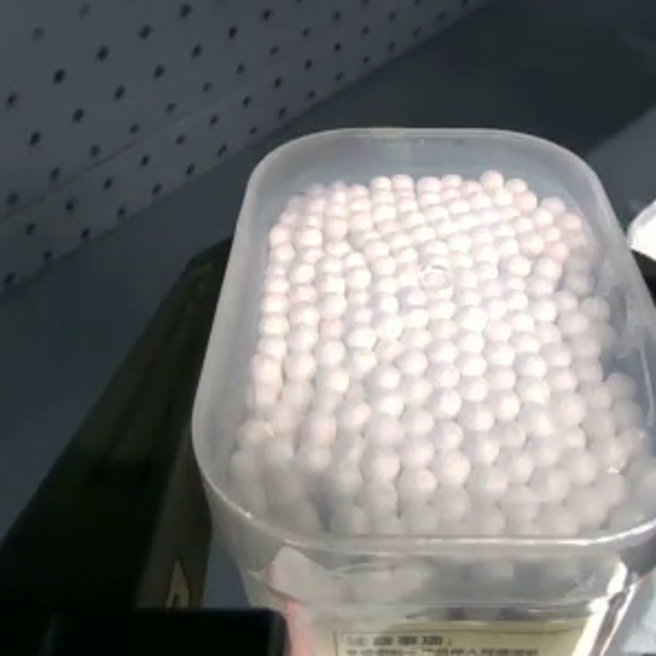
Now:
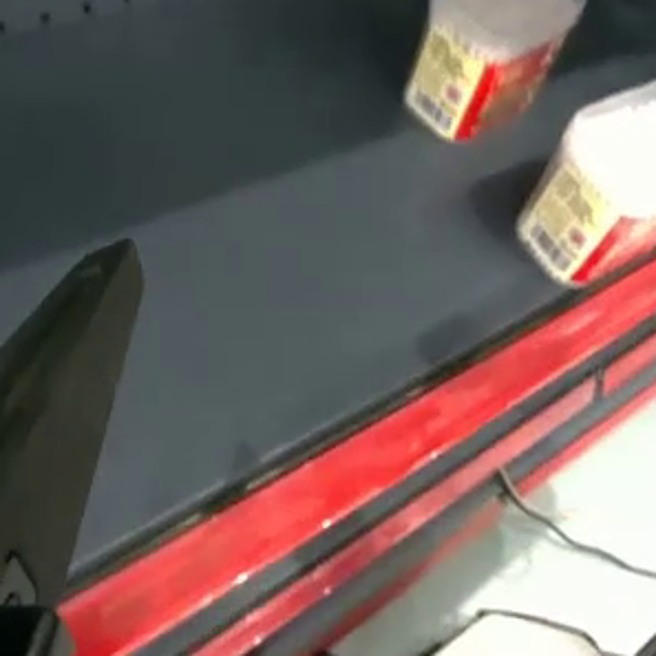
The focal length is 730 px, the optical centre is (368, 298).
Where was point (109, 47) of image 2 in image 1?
[164, 237]
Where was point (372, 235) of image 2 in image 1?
hidden
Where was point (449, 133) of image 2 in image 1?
hidden
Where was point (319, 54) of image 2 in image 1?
hidden
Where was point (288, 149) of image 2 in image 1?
hidden
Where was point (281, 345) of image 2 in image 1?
hidden
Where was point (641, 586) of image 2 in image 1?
out of view
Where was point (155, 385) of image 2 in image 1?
hidden
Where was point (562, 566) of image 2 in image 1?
out of view
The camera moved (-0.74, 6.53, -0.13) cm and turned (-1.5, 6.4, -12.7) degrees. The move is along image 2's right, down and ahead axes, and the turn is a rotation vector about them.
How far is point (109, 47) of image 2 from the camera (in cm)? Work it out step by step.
In image 1: (164, 237)
Lens distortion: small
With the camera's turn undone = (164, 237) rotated by (1.5, -6.4, 12.7) degrees = (94, 161)
Parallax in y = 161 - 47 = 114 px
Pixels from centre = 161 - 298 = -137 px
Depth = (focal length * move down - pixels from centre * move ahead) / parallax = (730 * 6.53 - (-137) * (-0.13)) / 114 = (4766.9 - 17.81) / 114 = 4749.09 / 114 = 41.7 cm
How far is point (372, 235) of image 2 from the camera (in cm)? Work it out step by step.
In image 1: hidden, so can't triangulate
Depth by eye ≈ 37.9 cm
